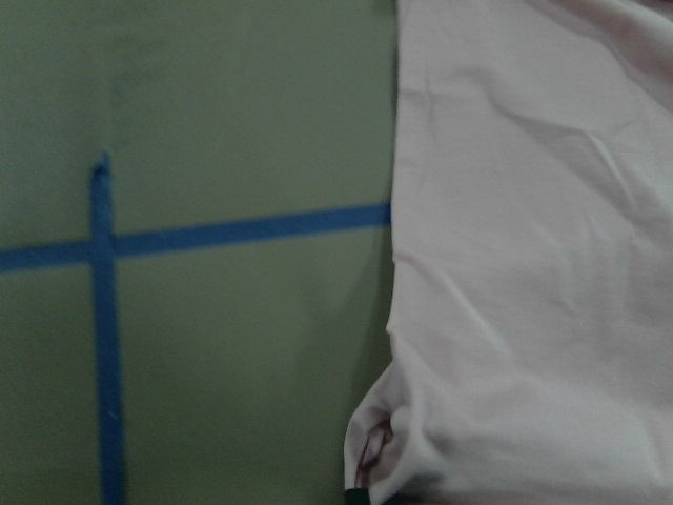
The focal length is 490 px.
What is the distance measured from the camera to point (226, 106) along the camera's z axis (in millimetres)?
235

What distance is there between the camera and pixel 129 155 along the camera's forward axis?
229mm

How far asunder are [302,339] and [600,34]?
0.676ft

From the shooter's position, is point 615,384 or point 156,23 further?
point 156,23

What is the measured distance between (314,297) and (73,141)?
13.8cm

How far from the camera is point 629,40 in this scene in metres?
0.237

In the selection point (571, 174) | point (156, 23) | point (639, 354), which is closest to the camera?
point (639, 354)

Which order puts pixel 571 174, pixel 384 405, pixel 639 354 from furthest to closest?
pixel 571 174 → pixel 639 354 → pixel 384 405

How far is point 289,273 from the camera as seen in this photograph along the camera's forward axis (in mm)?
213

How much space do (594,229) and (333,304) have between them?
118 mm

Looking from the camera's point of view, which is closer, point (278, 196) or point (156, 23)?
point (278, 196)

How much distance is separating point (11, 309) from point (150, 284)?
0.204ft

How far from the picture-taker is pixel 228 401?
0.201 meters

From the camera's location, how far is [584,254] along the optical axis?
210 millimetres

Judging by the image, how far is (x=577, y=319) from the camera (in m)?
0.205

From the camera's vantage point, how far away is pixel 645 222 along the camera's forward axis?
21.1cm

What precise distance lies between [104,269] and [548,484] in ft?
0.650

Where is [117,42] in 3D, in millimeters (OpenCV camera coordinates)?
(-111, -107, 246)

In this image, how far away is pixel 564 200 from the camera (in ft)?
0.712

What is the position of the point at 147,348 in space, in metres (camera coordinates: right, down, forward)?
(-0.080, 0.039, 0.207)

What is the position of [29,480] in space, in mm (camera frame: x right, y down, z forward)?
(-124, 91, 196)
